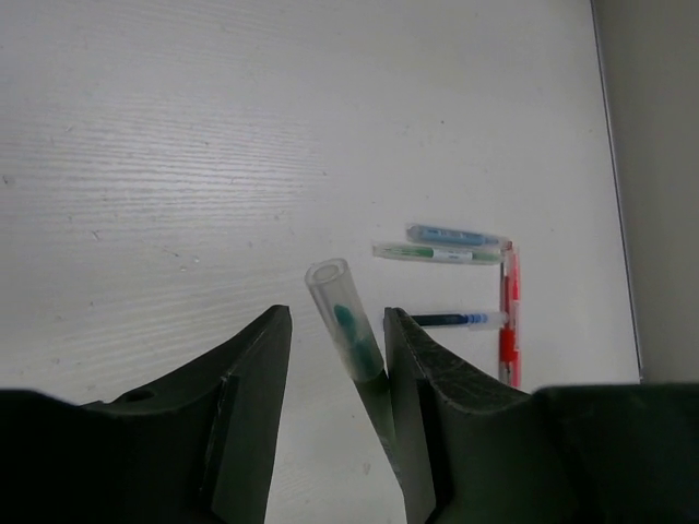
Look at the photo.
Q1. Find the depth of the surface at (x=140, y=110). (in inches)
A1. 8.9 in or so.

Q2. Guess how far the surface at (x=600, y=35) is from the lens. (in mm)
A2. 588 mm.

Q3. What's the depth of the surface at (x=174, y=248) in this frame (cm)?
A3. It's about 23.2 cm away.

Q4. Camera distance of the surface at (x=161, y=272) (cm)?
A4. Close to 22.7 cm.

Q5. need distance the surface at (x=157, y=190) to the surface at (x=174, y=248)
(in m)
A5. It comes to 0.032 m.

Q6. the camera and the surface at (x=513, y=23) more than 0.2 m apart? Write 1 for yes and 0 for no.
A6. 1

